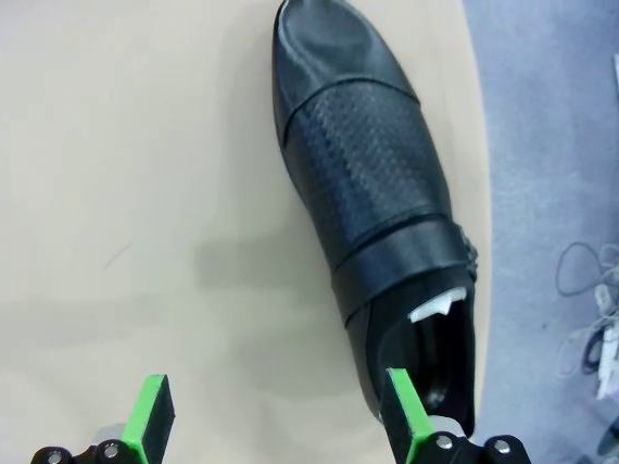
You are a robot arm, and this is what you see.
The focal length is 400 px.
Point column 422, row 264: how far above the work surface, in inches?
4 in
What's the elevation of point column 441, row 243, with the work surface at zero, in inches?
4 in
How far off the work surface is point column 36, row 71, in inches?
0 in
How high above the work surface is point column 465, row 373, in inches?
3 in
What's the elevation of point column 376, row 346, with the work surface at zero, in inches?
3 in
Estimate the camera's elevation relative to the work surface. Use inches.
9 in
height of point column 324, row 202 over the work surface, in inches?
2 in
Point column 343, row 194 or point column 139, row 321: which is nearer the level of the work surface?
Point column 139, row 321
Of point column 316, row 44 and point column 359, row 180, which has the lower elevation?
Point column 316, row 44
